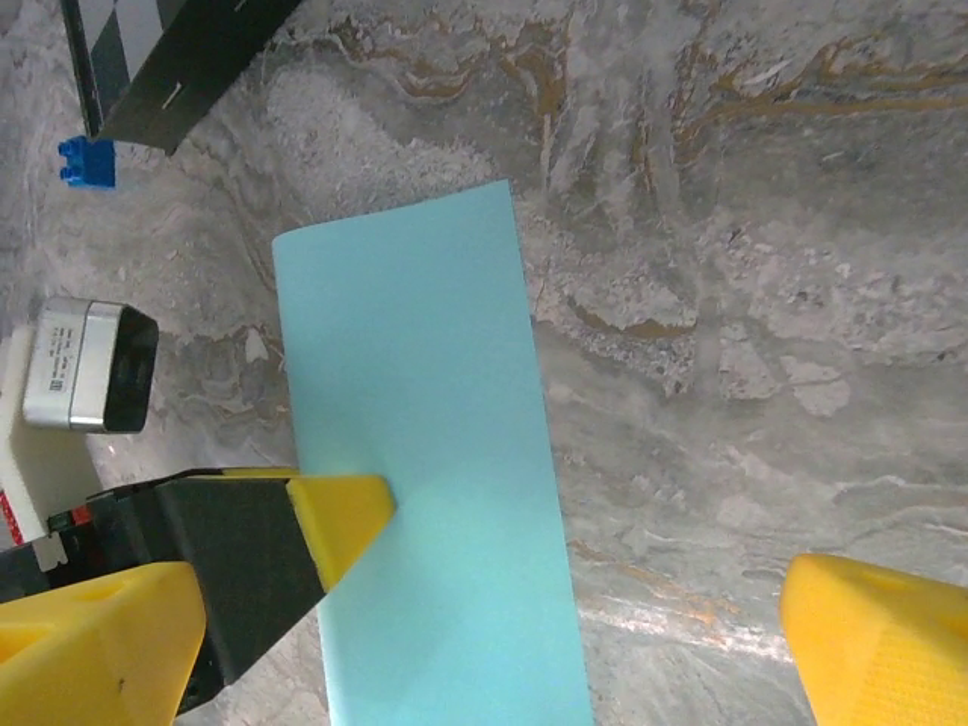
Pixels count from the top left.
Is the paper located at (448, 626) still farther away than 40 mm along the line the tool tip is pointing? yes
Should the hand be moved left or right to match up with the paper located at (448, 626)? Left.
